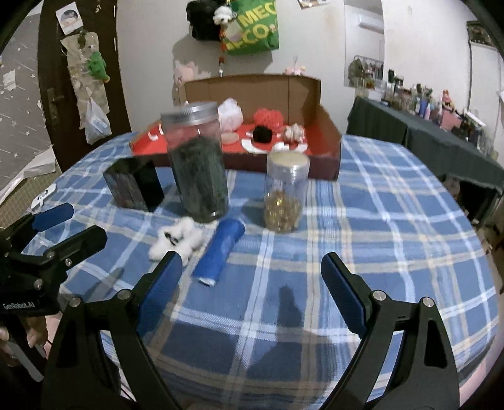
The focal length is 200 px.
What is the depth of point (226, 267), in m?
0.173
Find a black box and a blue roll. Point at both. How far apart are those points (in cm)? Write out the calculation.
Black box: pixel (132, 180), depth ≈ 20.0 cm
Blue roll: pixel (230, 231), depth ≈ 19.0 cm
Gap in the image plane ≈ 13.2 cm
Depth gap = 20.0 - 19.0 = 1.0 cm
Distance = √(gap in the image plane² + depth gap²) = √(13.2² + 1.0²) = 13.2 cm
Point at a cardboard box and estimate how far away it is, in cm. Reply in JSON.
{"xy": [294, 96], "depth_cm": 42.8}
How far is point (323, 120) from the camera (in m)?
0.350
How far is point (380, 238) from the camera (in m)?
0.180
